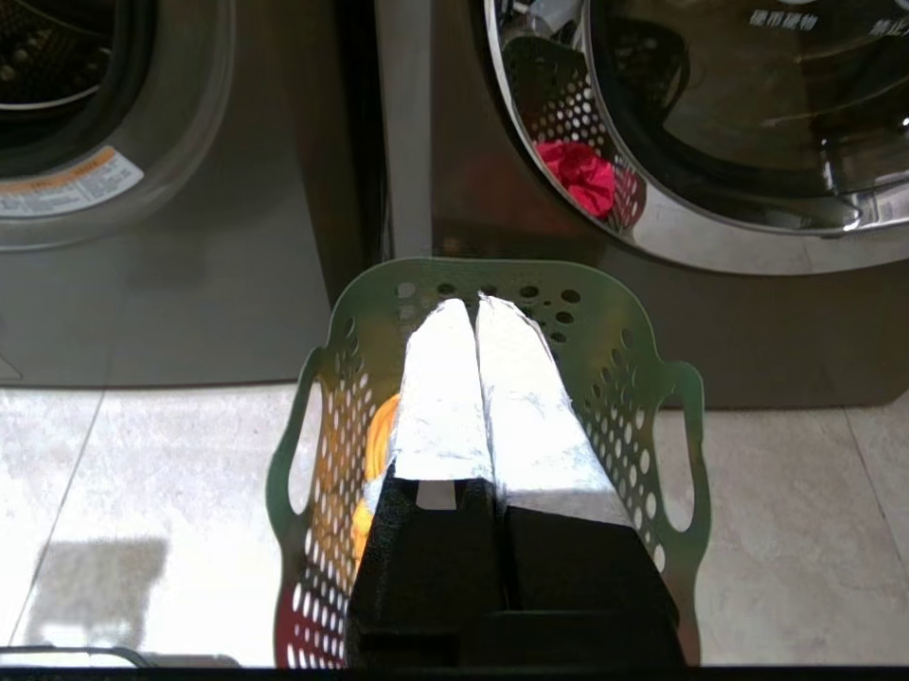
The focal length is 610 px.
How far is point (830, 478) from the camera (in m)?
0.758
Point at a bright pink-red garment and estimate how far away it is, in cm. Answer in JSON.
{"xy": [582, 171], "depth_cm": 47.4}
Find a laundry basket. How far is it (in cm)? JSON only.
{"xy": [620, 379], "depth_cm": 55.5}
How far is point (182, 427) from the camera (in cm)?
79.4
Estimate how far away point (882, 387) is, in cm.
75.1
